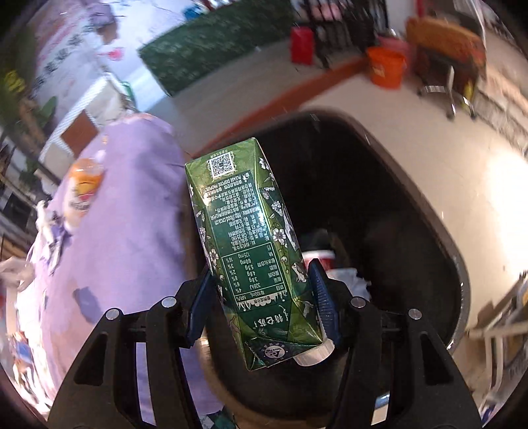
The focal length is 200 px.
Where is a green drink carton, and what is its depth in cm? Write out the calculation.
Pixel: (251, 248)
Edges: (211, 269), (296, 239)
Size in pixels = sqrt((296 - 211)^2 + (269 - 239)^2) = 90 px
Actual size: about 4.6 cm
Distance from the camera = focal length * actual size / size in pixels = 200 * 4.6 / 90 = 10.2 cm
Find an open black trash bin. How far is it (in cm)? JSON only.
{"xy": [396, 204], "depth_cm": 16.0}
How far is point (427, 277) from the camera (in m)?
0.130
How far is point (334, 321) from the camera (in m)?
0.066
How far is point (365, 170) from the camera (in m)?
0.195
